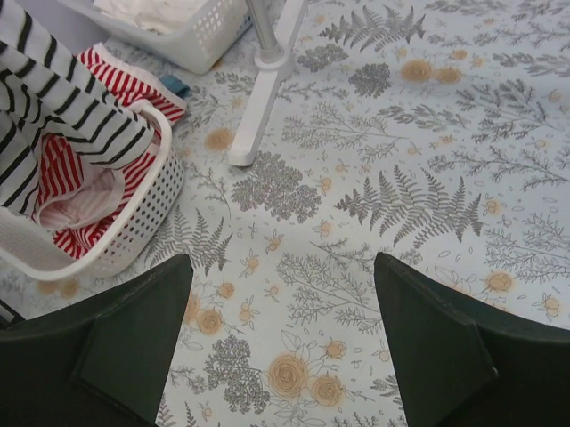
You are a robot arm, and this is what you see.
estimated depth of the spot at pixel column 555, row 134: 383 mm.
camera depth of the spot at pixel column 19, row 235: 466 mm.
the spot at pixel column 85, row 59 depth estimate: 457 mm.
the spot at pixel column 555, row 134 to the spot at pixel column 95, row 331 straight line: 473 mm.
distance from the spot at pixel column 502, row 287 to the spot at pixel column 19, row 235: 585 mm.
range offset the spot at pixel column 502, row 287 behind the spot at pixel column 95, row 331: 259 mm.
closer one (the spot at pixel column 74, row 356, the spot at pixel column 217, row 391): The spot at pixel column 74, row 356.
